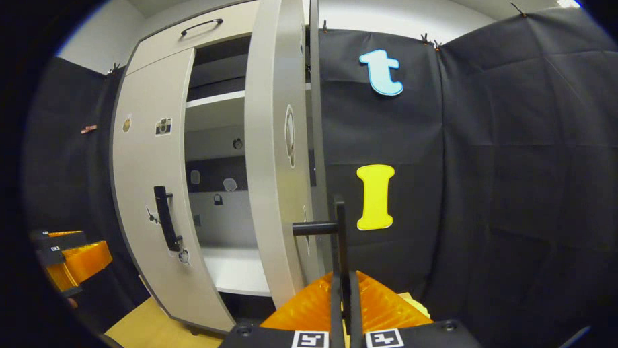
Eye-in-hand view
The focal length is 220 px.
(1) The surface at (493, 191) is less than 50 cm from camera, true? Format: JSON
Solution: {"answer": false}
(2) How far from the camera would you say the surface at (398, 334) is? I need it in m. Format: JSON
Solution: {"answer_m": 0.055}
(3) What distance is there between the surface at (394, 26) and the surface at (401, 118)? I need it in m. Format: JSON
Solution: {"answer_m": 0.700}
